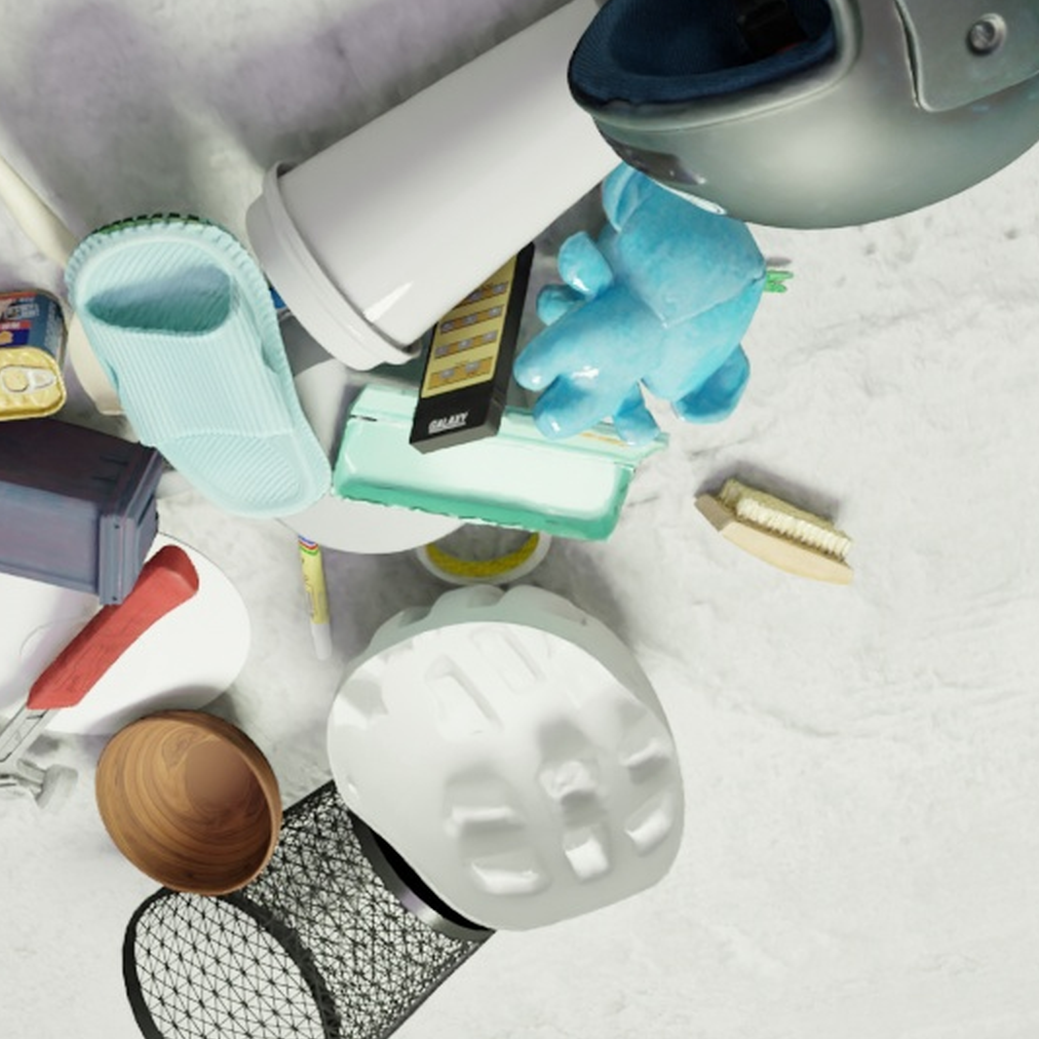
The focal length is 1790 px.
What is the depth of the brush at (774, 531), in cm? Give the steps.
Opposite edges: (695, 497), (852, 570)
Physical size across the line of sight ~ 12.0 cm
Apparent size = sqrt((852 - 695)**2 + (570 - 497)**2) = 173 px
Depth = focal length * physical size / apparent size = 1790 * 12.0 / 173 = 124.2 cm
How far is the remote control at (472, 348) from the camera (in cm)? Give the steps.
Opposite edges: (525, 246), (484, 439)
Physical size across the line of sight ~ 11.2 cm
Apparent size = sqrt((525 - 484)**2 + (439 - 246)**2) = 197 px
Depth = focal length * physical size / apparent size = 1790 * 11.2 / 197 = 101.8 cm
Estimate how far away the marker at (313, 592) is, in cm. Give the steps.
Opposite edges: (308, 539), (326, 661)
Physical size across the line of sight ~ 8.8 cm
Apparent size = sqrt((326 - 308)**2 + (661 - 539)**2) = 123 px
Depth = focal length * physical size / apparent size = 1790 * 8.8 / 123 = 128.1 cm
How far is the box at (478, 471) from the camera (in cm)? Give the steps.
Opposite edges: (341, 431), (627, 495)
Physical size across the line of sight ~ 18.0 cm
Apparent size = sqrt((627 - 341)**2 + (495 - 431)**2) = 293 px
Depth = focal length * physical size / apparent size = 1790 * 18.0 / 293 = 110.0 cm
